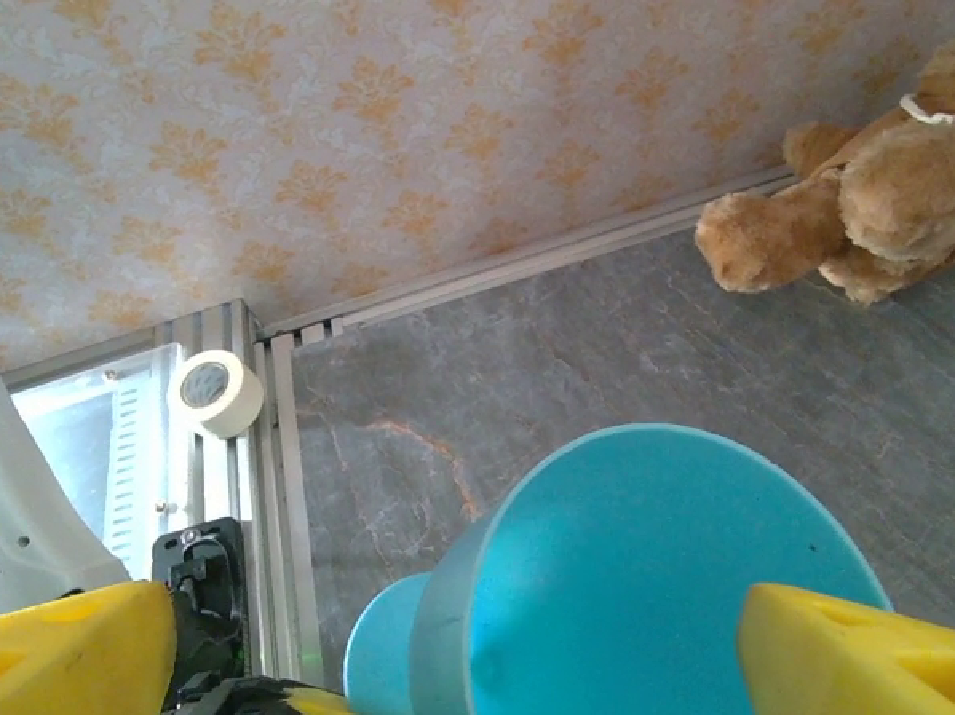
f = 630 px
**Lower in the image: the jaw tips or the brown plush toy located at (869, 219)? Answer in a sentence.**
In the image, the jaw tips appear lower than the brown plush toy located at (869, 219).

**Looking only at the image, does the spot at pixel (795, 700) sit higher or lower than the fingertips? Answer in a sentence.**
The spot at pixel (795, 700) is lower in the image.

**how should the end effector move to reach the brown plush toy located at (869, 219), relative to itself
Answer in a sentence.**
You'd move 22.5 cm to the right, 0.3 cm up and 27.2 cm forward.

